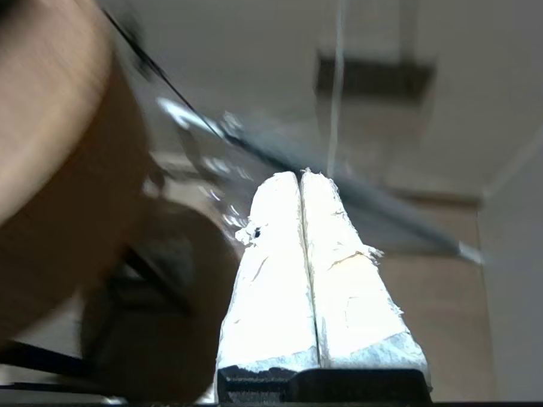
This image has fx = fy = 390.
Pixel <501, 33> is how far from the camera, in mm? approx. 511 mm
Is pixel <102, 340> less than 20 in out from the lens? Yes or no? no
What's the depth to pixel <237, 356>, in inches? approx. 2.7 in
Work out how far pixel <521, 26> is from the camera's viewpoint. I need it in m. approx. 0.499 m
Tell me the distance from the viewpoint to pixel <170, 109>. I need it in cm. approx. 72.8 cm
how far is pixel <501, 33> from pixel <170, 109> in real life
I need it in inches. approx. 21.3 in
